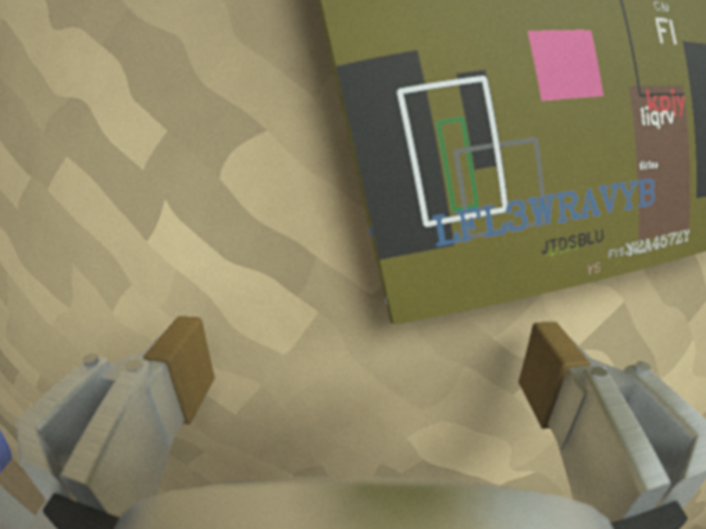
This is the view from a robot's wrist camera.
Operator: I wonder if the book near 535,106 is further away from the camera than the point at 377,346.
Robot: no
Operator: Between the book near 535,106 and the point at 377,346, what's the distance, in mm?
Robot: 88
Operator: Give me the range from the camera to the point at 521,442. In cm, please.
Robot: 13.8
